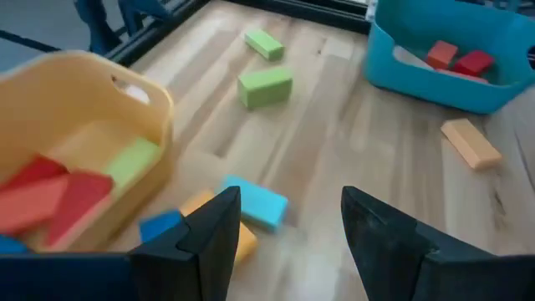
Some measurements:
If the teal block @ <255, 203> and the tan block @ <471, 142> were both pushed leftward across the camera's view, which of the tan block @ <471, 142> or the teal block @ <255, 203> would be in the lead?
the teal block

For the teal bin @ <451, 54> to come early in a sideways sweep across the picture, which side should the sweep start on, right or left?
right

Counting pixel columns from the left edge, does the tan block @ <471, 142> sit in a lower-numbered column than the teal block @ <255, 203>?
no

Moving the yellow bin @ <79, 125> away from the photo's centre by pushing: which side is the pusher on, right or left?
right

